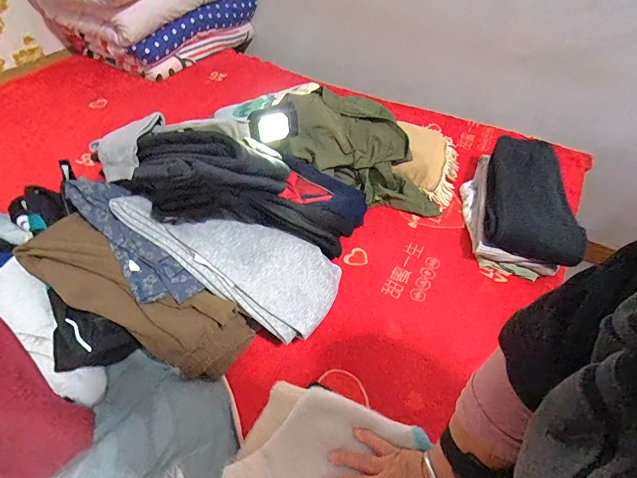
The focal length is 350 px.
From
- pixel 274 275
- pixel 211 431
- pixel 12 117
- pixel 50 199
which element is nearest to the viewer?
pixel 211 431

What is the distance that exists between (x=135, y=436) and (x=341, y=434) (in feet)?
1.022

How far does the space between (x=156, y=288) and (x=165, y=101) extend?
1049 mm

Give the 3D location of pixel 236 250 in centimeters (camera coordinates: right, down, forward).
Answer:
(-15.8, 2.3, 67.8)

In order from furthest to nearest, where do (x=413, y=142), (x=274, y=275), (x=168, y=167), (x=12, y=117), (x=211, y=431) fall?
(x=12, y=117) > (x=413, y=142) > (x=274, y=275) > (x=168, y=167) > (x=211, y=431)

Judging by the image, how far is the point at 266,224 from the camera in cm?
71.9

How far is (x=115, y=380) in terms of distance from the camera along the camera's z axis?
0.609 meters

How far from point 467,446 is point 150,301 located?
50.8 cm

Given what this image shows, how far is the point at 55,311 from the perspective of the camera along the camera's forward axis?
22.95 inches

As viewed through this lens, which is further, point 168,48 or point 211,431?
point 168,48

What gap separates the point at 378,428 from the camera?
1.550ft

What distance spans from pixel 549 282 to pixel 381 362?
43.9cm

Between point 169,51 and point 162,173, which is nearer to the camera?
point 162,173

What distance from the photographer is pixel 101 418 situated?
0.567m

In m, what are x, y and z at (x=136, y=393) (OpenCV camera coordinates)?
(-0.309, 0.262, 0.594)

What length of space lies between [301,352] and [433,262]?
380 mm

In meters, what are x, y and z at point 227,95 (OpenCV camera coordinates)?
(-0.365, -0.575, 1.403)

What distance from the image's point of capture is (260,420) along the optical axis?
1.593ft

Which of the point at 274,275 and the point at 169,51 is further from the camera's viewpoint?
the point at 169,51

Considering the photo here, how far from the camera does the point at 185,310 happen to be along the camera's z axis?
61.8cm

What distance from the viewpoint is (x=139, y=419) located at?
1.764 ft

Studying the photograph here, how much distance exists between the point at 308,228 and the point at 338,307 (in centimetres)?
17.8

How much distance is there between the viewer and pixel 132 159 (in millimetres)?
699
